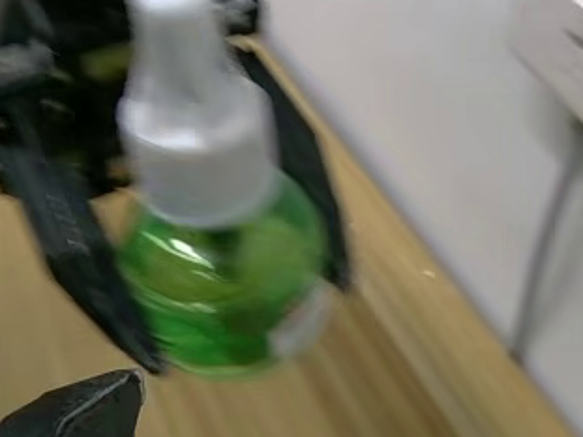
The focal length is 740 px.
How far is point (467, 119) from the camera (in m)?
0.383
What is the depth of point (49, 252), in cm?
16.6
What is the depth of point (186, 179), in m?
0.140
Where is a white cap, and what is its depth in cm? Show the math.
Pixel: (195, 124)
Edge pixels: (119, 118), (255, 84)
Size in the image = √((255 - 119)² + (118 - 84)²) = 140 px
Actual size ≈ 2.7 cm
Distance = focal length × actual size / size in the image = 740 × 2.7 / 140 = 14.3 cm
